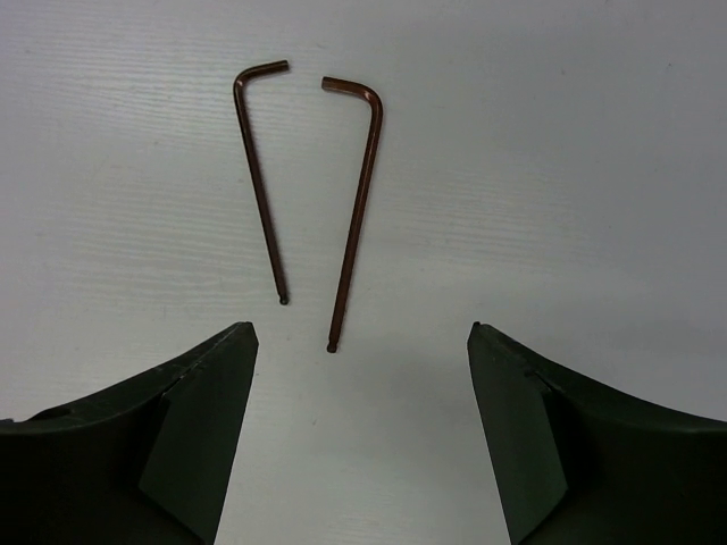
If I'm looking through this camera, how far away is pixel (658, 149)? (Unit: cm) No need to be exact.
about 24 cm
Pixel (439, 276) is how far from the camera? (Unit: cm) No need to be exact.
about 25 cm
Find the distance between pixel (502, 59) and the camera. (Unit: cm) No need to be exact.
about 23 cm
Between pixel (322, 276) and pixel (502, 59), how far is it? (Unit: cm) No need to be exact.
about 15 cm
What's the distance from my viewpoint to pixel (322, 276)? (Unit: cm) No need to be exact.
about 25 cm
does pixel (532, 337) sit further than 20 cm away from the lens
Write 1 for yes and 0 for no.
1
